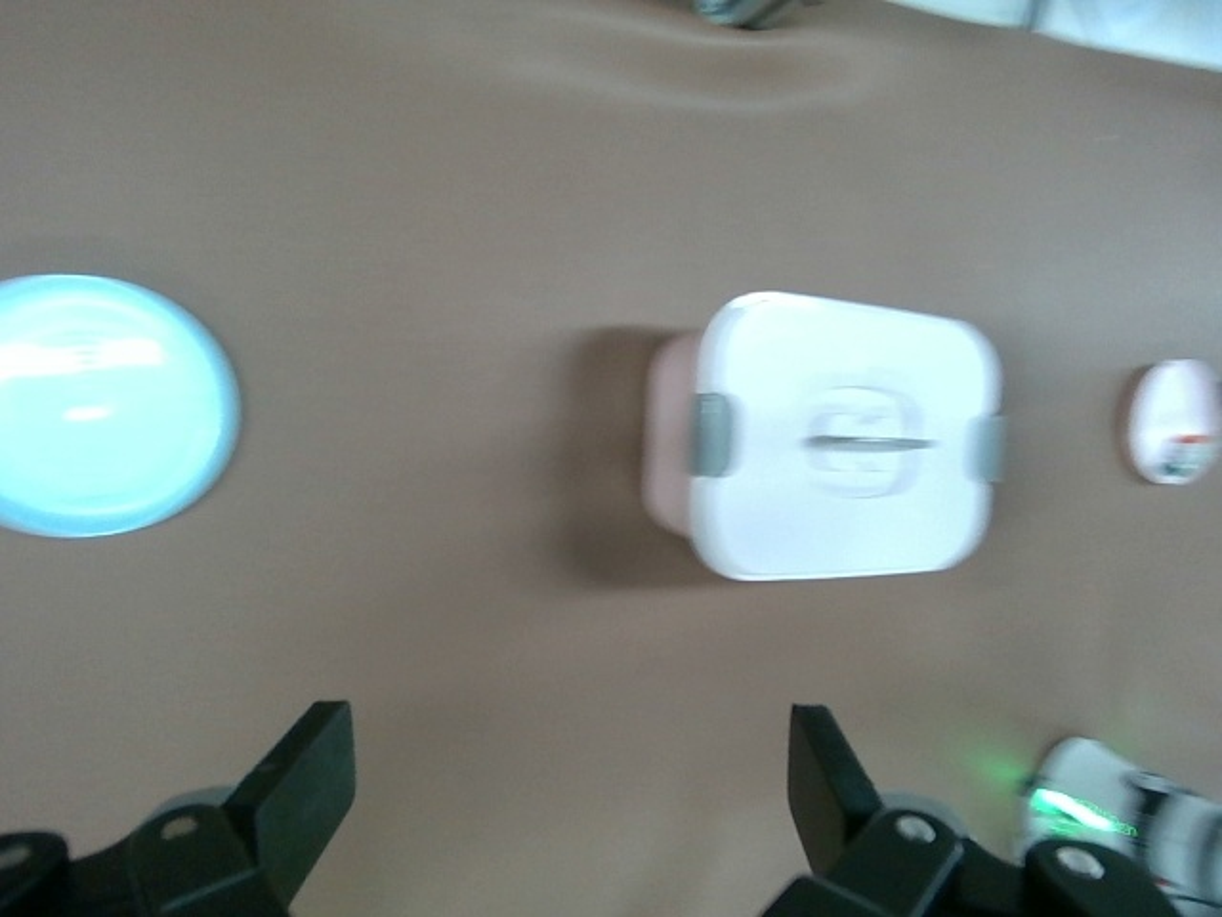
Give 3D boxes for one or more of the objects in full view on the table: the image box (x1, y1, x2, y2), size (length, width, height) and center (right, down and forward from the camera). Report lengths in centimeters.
- white lidded container: [643, 292, 1002, 581]; [34.1, 23.7, 15.6]; [19.1, -1.9, 71.9] cm

